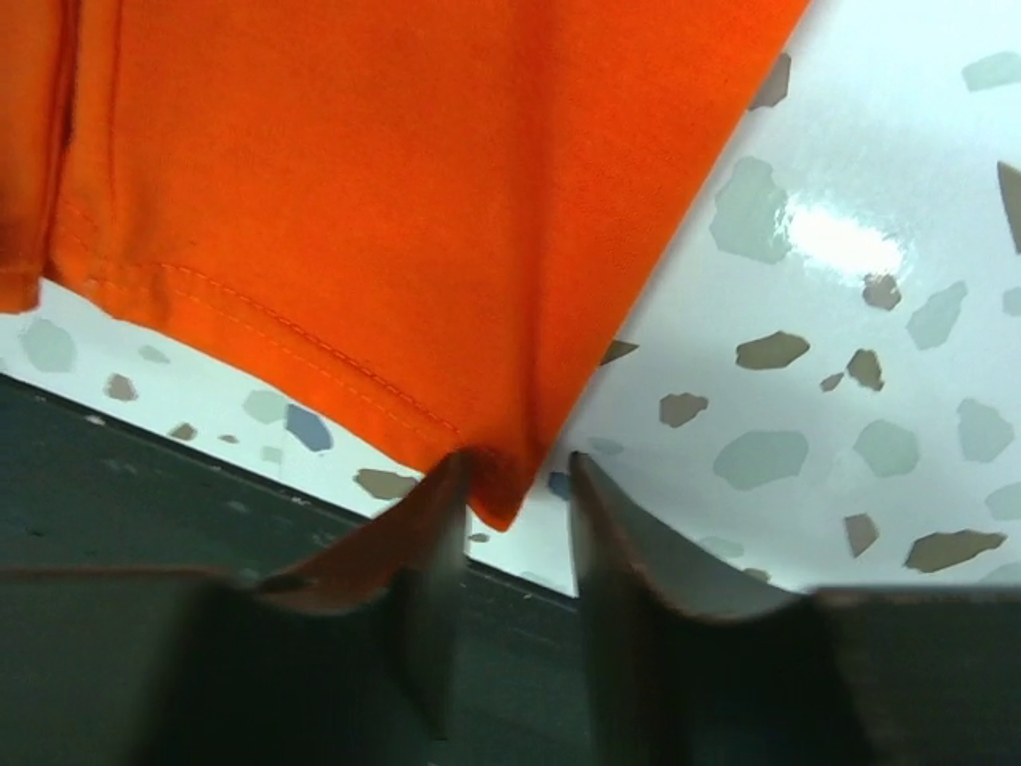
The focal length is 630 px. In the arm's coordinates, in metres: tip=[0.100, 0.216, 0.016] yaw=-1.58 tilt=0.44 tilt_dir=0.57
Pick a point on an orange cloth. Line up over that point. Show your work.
Orange cloth: pixel (402, 208)
Going straight down, the gripper lands at: (517, 468)
Gap right in the picture ≈ -0.022 m
Gap up in the picture ≈ 0.060 m
Picture right, in the arm's axes = (cos(yaw), sin(yaw)) = (cos(-1.58), sin(-1.58)) = (-0.009, -1.000)
Picture up, in the arm's axes = (-sin(yaw), cos(yaw)) = (1.000, -0.009)
Move = gap right × picture right + gap up × picture up = -0.022 × (-0.009, -1.000) + 0.060 × (1.000, -0.009) = (0.060, 0.021) m
Goal = tip + move = (0.100, 0.216) + (0.060, 0.021) = (0.160, 0.237) m
Length of the move = √(0.060² + 0.021²) = 0.064 m
Lined up before moving (within 0.02 m)? 0.064 ≥ 0.02, so no
